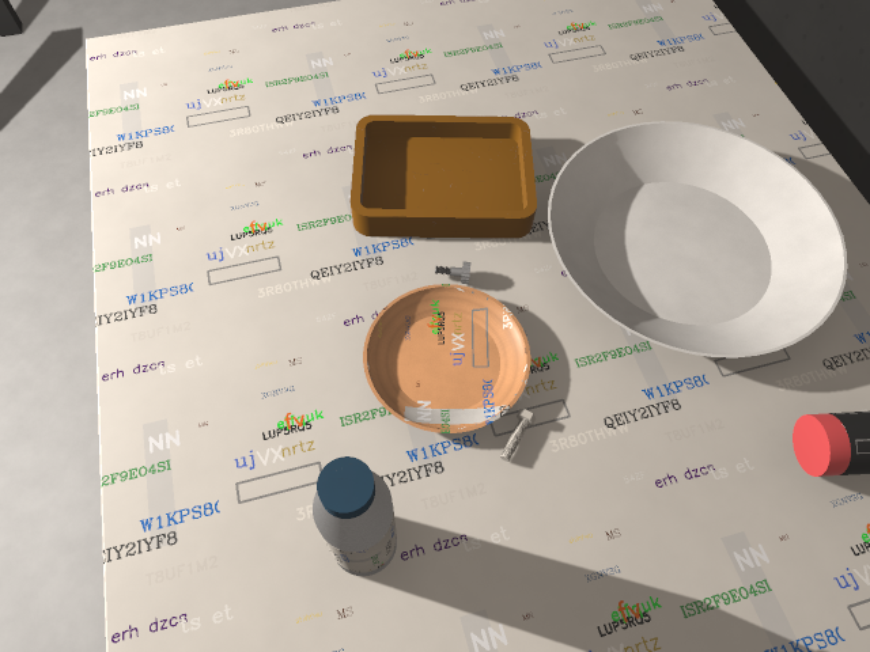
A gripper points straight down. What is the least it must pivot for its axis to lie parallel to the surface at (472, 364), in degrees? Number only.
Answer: 90
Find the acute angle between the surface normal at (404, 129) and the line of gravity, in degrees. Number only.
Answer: 89
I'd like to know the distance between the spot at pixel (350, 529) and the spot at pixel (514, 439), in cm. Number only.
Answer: 18
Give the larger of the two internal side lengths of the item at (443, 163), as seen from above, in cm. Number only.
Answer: 15
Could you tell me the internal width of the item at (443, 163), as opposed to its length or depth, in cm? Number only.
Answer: 11
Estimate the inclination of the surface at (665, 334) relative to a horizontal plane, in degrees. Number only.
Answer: 36
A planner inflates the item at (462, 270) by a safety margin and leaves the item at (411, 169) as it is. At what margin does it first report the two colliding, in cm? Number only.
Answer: 4
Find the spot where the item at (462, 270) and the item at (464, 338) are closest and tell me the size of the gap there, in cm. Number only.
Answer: 1
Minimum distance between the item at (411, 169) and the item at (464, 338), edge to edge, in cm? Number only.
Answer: 6
